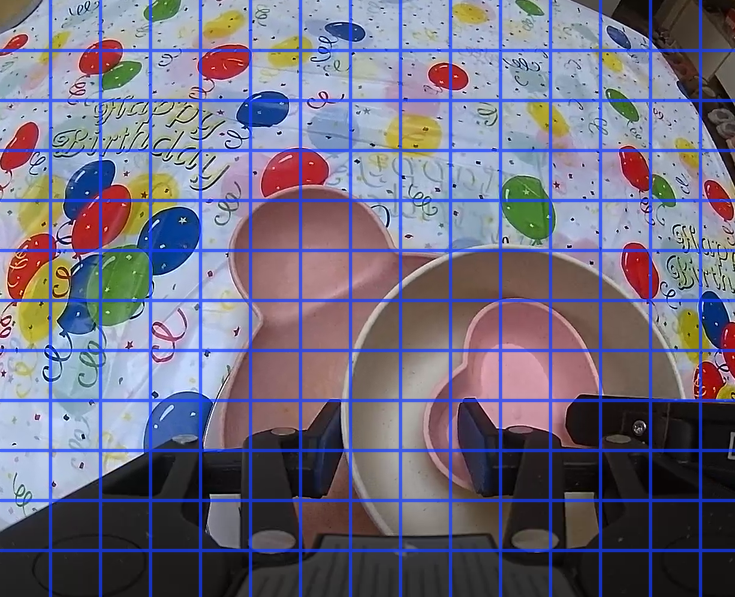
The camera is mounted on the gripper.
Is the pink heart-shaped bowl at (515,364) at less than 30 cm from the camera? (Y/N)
Y
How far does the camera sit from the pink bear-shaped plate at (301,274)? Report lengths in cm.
20.7 cm
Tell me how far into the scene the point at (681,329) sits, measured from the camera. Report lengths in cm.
27.7 cm
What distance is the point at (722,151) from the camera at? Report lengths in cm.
163.6 cm
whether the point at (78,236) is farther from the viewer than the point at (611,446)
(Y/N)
Y
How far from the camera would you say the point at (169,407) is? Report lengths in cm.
21.5 cm
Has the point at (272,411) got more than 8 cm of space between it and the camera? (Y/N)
Y
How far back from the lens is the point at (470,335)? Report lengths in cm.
15.7 cm
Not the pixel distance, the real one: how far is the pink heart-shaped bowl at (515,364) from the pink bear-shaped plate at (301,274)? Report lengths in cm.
10.4 cm
